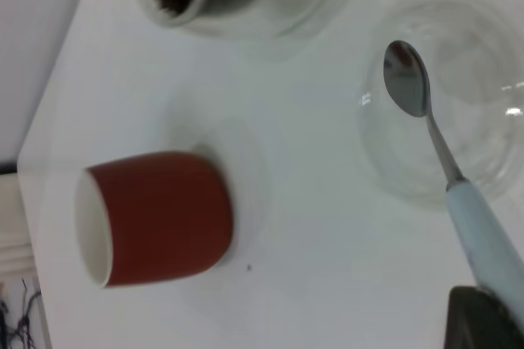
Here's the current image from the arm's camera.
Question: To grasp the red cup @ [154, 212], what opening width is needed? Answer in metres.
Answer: Approximately 0.110 metres.

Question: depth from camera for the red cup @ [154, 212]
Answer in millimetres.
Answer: Approximately 359 millimetres.

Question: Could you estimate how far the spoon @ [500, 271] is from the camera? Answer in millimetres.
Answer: Approximately 122 millimetres.

